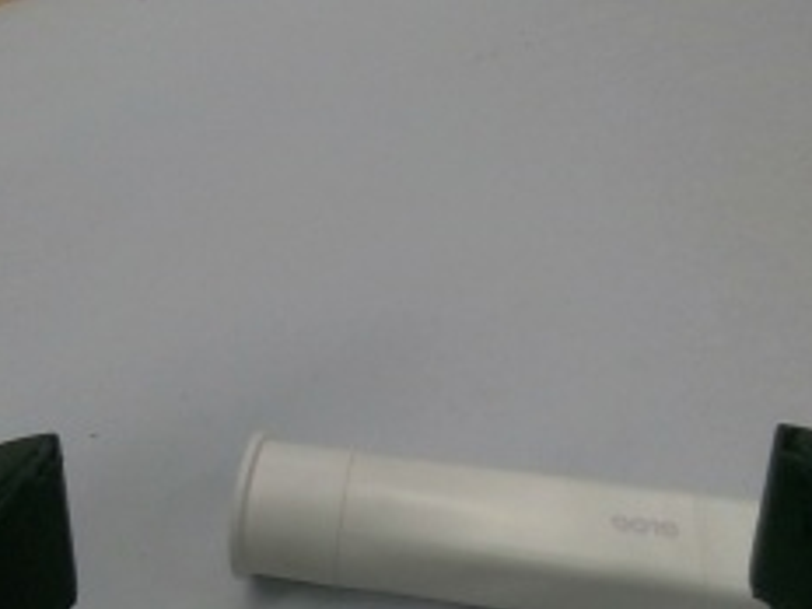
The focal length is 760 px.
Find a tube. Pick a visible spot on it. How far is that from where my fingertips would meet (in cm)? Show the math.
Where the fingertips would meet: pixel (402, 460), depth ≈ 11.2 cm
Tube: pixel (491, 537), depth ≈ 13.0 cm
Forward = object depth - fingertip depth = 13.0 - 11.2 = 1.8 cm
Right of the fingertips ≈ 1.7 cm
Down from the fingertips ≈ 1.4 cm
Distance = sqrt(forward^2 + right^2 + down^2) = sqrt(1.8^2 + 1.7^2 + 1.4^2) = 2.8 cm
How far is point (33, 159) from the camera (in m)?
0.241
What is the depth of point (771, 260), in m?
0.194
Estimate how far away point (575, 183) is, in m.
0.219
